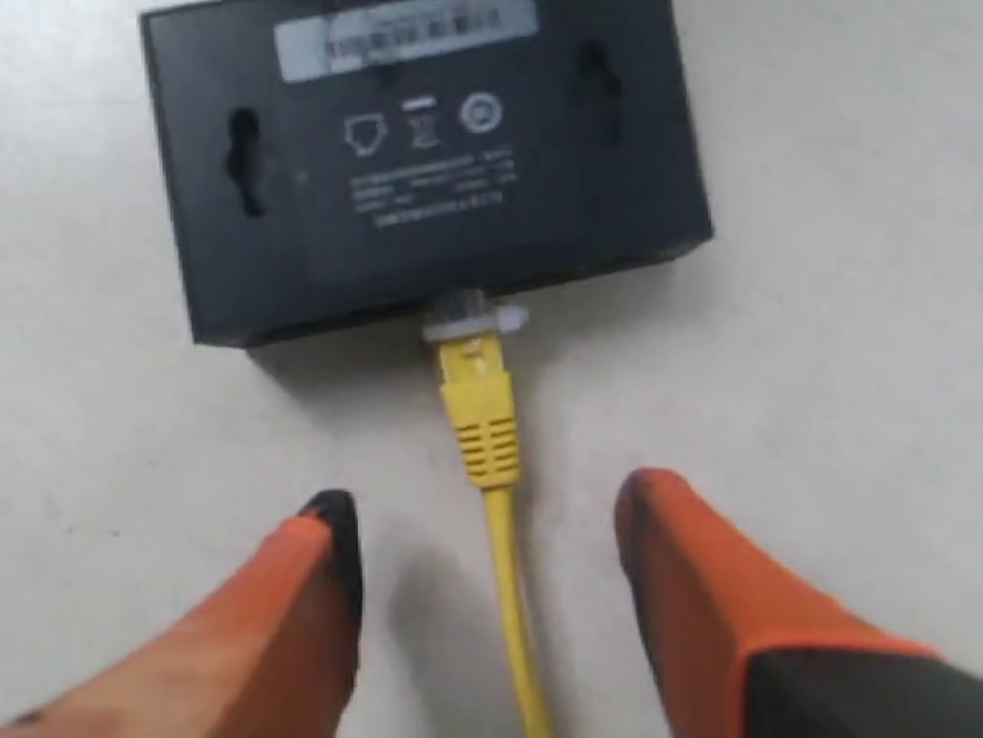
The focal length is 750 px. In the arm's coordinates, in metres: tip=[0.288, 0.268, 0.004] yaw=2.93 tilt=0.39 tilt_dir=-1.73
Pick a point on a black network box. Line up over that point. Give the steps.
Black network box: pixel (423, 154)
Where the gripper would land: (498, 539)
Gap right in the picture ~ -0.012 m
Gap up in the picture ~ 0.061 m
Picture right, in the arm's axes = (cos(yaw), sin(yaw)) = (cos(2.93), sin(2.93)) = (-0.978, 0.210)
Picture up, in the arm's axes = (-sin(yaw), cos(yaw)) = (-0.210, -0.978)
Move = gap right * picture right + gap up * picture up = -0.012 * (-0.978, 0.210) + 0.061 * (-0.210, -0.978) = (-0.001, -0.062) m
New position = tip + move = (0.288, 0.268) + (-0.001, -0.062) = (0.287, 0.206) m
Length of the move = sqrt((-0.001)**2 + (-0.062)**2) = 0.062 m
Already lined up (within 0.02 m)? 0.062 >= 0.02, so no
